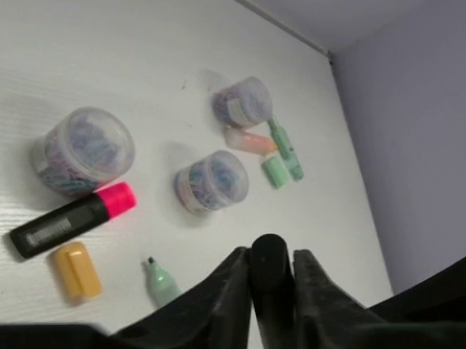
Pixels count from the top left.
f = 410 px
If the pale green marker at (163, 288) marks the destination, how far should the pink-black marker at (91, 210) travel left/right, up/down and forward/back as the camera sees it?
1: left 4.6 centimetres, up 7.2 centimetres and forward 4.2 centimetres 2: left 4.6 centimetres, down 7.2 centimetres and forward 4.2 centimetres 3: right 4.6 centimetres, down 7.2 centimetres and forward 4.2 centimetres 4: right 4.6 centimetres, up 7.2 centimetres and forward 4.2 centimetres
3
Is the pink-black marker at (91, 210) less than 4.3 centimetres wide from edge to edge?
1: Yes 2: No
1
